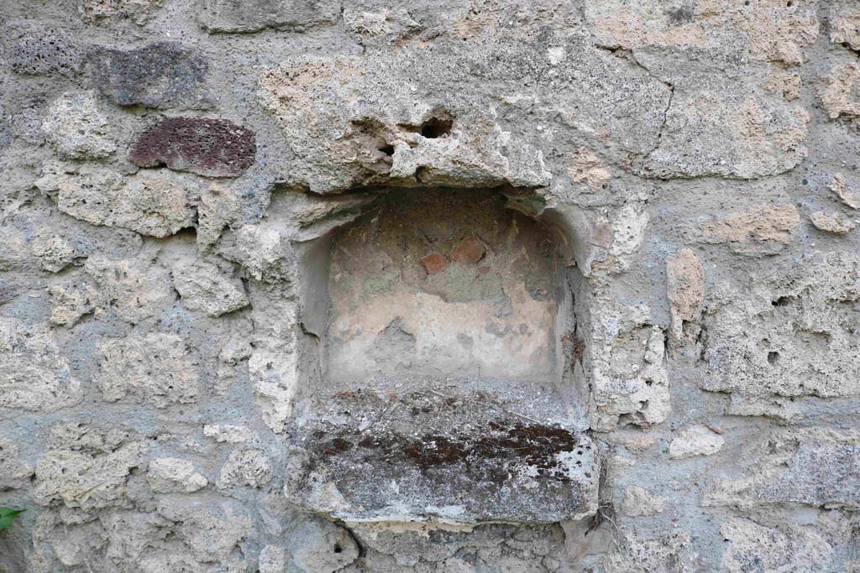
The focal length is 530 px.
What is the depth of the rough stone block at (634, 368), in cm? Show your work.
Opposite edges: (628, 306), (632, 424)
Physical span ≈ 27.5 cm
Span in pixels = √((632 - 628)² + (424 - 306)²) = 118 px
Depth = focal length × physical span / span in pixels = 530 × 27.5 / 118 = 123.5 cm
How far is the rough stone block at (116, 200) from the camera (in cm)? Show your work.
Opposite edges: (42, 192), (195, 204)
Physical span ≈ 35.2 cm
Span in pixels = √((195 - 42)² + (204 - 192)²) = 153 px
Depth = focal length × physical span / span in pixels = 530 × 35.2 / 153 = 121.9 cm
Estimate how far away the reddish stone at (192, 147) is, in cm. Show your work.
Opposite edges: (133, 144), (255, 151)
Physical span ≈ 27.5 cm
Span in pixels = √((255 - 133)² + (151 - 144)²) = 122 px
Depth = focal length × physical span / span in pixels = 530 × 27.5 / 122 = 119.5 cm
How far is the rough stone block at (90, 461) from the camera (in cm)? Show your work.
Opposite edges: (36, 463), (141, 463)
Physical span ≈ 25.4 cm
Span in pixels = 141 - 36 = 105 px
Depth = focal length × physical span / span in pixels = 530 × 25.4 / 105 = 128.2 cm
